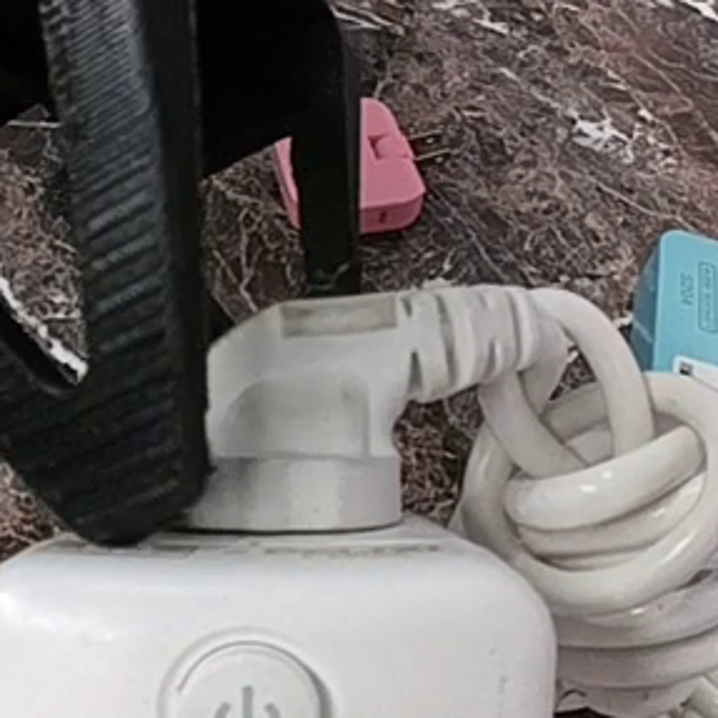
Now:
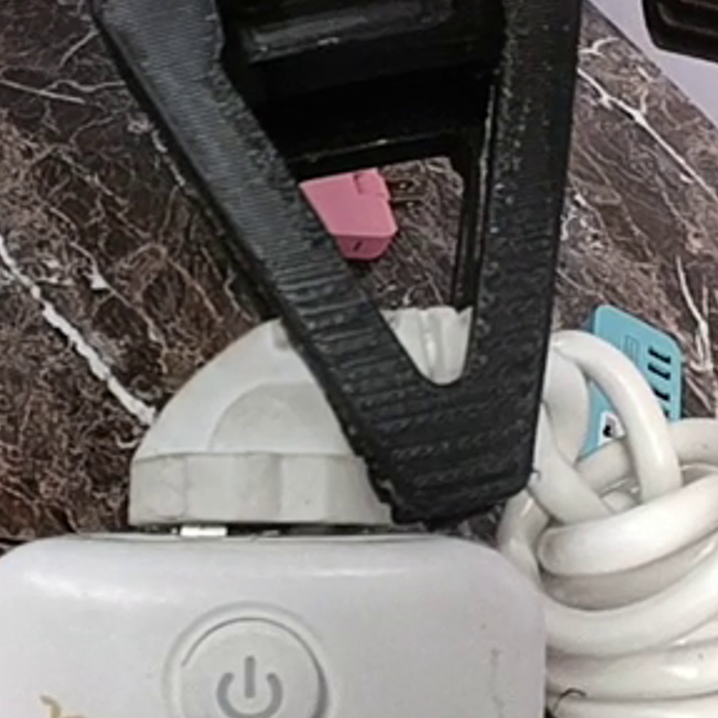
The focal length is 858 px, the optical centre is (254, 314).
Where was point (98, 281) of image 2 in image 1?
hidden
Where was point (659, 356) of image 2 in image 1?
out of view
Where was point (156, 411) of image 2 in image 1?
hidden
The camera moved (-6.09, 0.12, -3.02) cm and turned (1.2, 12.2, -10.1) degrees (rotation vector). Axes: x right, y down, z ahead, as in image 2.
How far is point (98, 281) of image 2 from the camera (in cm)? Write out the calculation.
Same point in image 1: hidden, so can't triangulate
Depth ≈ 33.5 cm
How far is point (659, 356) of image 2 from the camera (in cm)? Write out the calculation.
Same point in image 1: out of view, so can't triangulate
Depth ≈ 35.5 cm
